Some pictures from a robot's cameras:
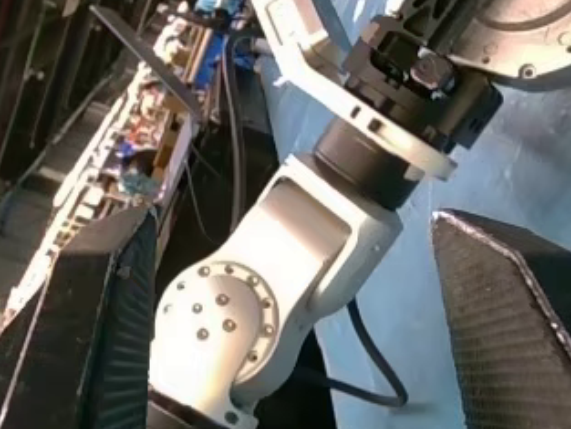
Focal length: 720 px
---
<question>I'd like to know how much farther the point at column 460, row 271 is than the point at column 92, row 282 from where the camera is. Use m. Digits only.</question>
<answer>0.025</answer>
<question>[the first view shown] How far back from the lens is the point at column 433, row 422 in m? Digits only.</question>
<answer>0.300</answer>
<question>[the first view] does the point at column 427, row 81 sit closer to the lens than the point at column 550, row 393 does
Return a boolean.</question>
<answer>False</answer>
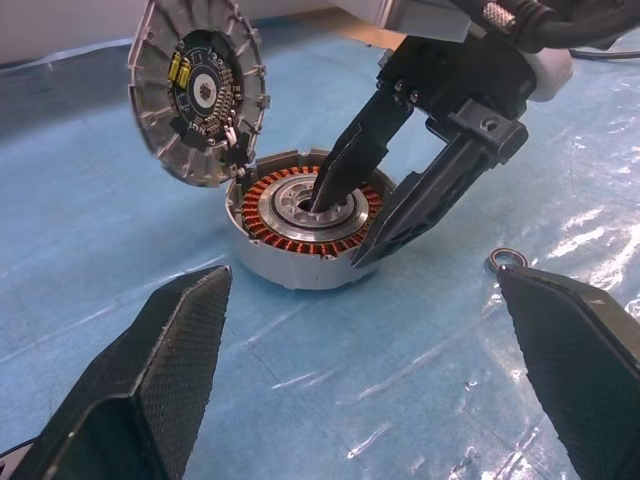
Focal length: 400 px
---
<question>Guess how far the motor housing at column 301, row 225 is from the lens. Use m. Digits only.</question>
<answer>0.192</answer>
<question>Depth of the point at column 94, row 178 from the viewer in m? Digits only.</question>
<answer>0.276</answer>
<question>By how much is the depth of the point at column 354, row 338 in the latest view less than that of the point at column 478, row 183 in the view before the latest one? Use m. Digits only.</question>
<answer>0.175</answer>
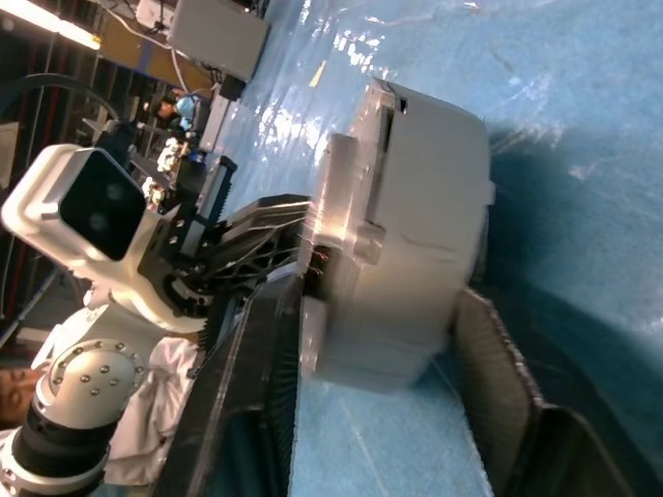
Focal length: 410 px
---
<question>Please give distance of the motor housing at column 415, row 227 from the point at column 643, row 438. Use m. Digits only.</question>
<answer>0.055</answer>
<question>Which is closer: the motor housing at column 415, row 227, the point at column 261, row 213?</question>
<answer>motor housing at column 415, row 227</answer>
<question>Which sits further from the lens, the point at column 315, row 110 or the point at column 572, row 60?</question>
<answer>point at column 315, row 110</answer>
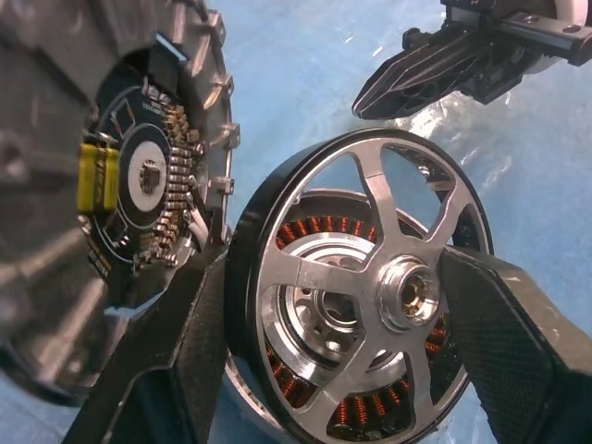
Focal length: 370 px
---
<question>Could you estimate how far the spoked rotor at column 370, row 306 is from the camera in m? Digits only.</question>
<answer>0.090</answer>
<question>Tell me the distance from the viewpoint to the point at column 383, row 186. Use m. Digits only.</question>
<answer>0.093</answer>
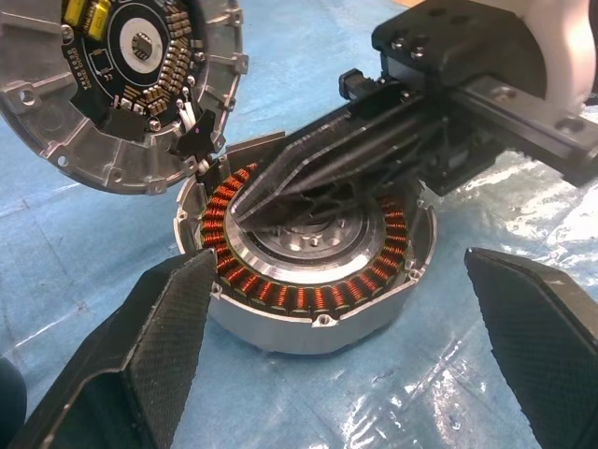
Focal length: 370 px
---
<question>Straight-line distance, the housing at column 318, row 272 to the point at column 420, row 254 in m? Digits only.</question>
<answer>0.037</answer>
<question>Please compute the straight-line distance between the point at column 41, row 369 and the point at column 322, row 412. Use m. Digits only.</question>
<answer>0.095</answer>
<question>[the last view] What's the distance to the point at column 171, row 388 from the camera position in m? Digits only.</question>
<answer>0.072</answer>
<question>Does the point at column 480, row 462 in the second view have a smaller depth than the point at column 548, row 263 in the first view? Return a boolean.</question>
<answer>False</answer>
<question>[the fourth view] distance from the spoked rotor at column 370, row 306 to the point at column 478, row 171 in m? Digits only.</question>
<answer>0.159</answer>
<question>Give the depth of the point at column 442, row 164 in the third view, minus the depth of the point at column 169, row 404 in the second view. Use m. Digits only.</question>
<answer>0.020</answer>
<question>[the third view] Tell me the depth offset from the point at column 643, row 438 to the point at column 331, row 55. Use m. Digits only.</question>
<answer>0.252</answer>
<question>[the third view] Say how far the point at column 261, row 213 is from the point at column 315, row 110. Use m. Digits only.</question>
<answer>0.176</answer>
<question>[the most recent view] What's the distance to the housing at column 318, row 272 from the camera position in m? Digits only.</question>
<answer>0.120</answer>
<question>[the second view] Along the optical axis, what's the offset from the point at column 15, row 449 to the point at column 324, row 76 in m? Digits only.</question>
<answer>0.249</answer>
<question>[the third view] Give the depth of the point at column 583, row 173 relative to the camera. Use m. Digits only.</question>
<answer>0.094</answer>
